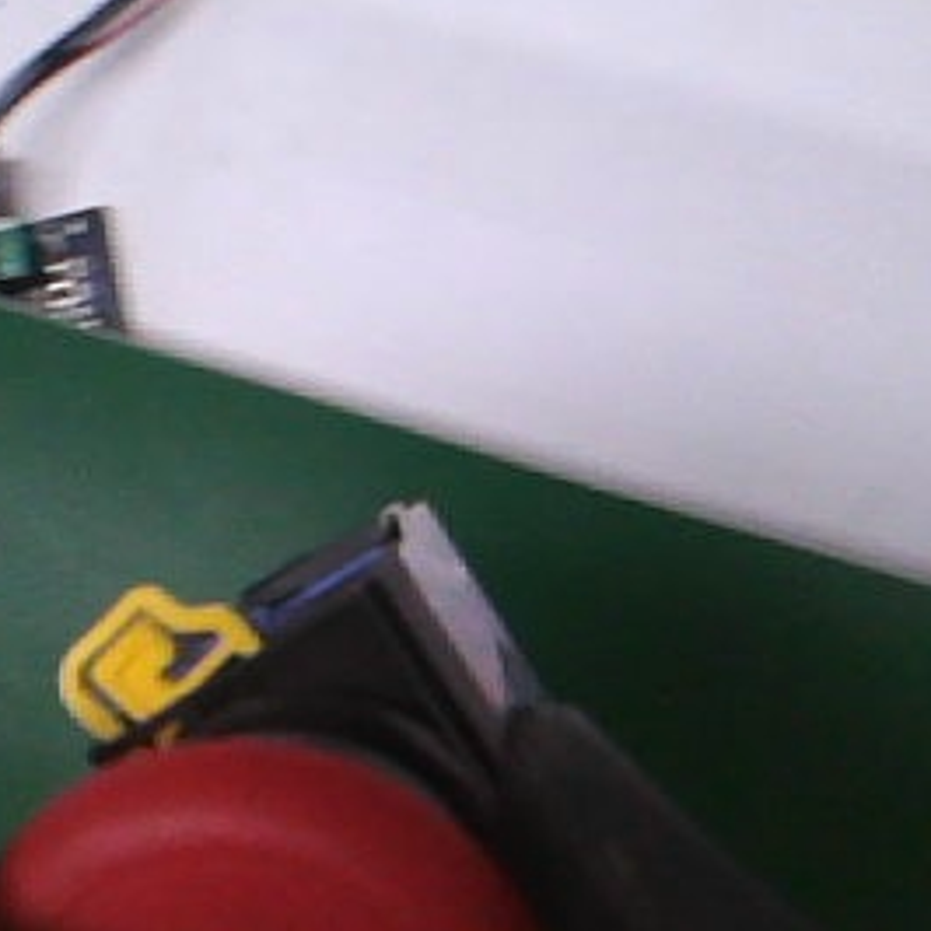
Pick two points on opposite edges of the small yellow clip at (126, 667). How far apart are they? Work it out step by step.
Actual span ≈ 1.6 cm
Opposite edges: (66, 710), (218, 603)
Apparent span = √((218 − 66)² + (710 − 603)²) = 186 px
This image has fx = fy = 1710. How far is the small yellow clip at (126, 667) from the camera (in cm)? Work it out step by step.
Distance = focal length × actual span ÷ apparent span = 1710 × 1.6 ÷ 186 = 14.7 cm
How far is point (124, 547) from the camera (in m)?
0.25
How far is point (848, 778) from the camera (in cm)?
23.4
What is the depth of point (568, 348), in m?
0.31
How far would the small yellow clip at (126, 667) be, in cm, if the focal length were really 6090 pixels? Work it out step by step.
Distance = focal length × actual span ÷ apparent span = 6090 × 1.6 ÷ 186 = 52.4 cm
